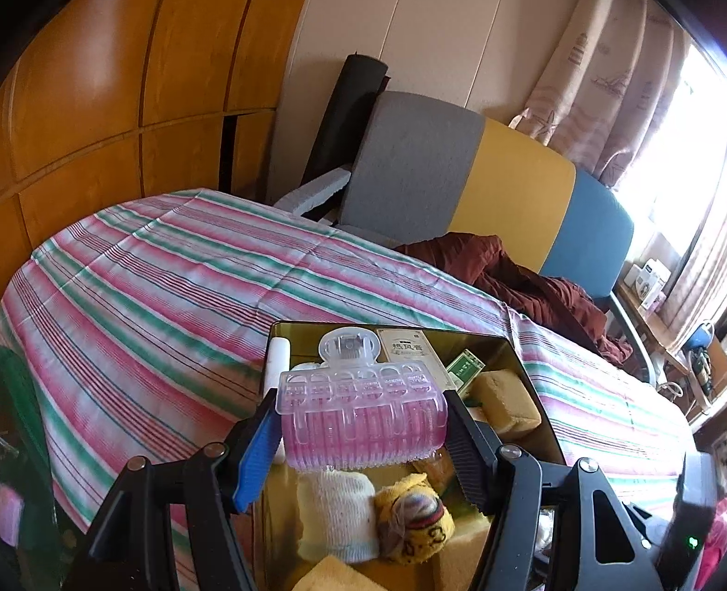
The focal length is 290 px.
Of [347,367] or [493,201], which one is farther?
[493,201]

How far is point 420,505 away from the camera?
14.7 centimetres

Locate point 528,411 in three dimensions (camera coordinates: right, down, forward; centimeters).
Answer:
(16.7, 11.3, 23.6)

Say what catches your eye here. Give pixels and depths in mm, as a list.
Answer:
- pink hair roller [363,420]: 99 mm

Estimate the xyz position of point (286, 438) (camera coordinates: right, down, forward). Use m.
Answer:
(-0.029, 0.053, 0.096)

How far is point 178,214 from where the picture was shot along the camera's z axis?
478mm

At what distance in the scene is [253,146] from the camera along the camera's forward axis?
1.044 meters

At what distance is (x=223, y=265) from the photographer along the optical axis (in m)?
0.389

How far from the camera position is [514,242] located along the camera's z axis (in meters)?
0.893

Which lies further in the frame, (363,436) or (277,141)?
(277,141)

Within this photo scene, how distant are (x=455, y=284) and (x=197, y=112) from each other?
3.028 feet

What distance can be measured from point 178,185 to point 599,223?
1492mm

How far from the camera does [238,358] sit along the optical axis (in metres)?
0.279

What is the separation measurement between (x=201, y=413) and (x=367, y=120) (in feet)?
3.487

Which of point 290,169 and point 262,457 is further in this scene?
point 290,169

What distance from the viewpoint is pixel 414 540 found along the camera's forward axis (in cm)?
13.3

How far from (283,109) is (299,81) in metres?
0.155

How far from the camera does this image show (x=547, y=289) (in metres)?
0.567
